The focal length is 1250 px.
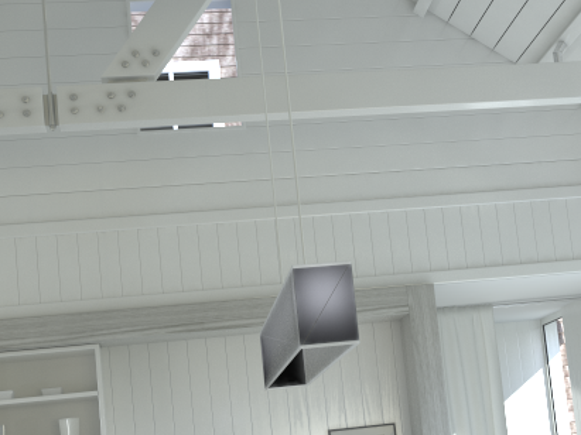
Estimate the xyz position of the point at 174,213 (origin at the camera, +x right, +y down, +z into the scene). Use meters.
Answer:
(-0.80, -0.02, 8.89)

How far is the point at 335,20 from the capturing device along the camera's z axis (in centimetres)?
930

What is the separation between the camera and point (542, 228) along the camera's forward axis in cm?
911

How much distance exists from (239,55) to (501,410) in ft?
11.8

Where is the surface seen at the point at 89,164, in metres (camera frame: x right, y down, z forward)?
(-1.38, -0.36, 8.93)

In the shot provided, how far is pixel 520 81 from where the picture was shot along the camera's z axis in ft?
22.6

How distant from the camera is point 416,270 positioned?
353 inches

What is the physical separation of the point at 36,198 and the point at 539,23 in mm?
3676

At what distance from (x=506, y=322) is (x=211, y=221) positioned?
169 inches

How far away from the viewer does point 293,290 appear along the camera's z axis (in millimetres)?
4220

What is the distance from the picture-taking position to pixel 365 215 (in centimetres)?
901

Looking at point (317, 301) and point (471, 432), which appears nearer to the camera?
point (317, 301)

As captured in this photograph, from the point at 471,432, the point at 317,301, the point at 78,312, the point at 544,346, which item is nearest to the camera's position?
the point at 317,301

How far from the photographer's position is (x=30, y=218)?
8.82m

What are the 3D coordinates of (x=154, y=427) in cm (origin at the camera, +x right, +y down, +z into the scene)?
(-95, 149, 893)

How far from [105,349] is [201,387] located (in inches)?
28.6

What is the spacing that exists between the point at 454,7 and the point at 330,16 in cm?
92

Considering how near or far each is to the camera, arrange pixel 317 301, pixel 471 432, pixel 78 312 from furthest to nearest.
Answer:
pixel 471 432 > pixel 78 312 > pixel 317 301

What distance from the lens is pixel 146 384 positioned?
8.98m

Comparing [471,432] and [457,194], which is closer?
[457,194]

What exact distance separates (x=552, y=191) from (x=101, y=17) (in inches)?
137

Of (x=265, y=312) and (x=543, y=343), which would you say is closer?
(x=265, y=312)

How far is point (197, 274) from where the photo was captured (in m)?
8.83
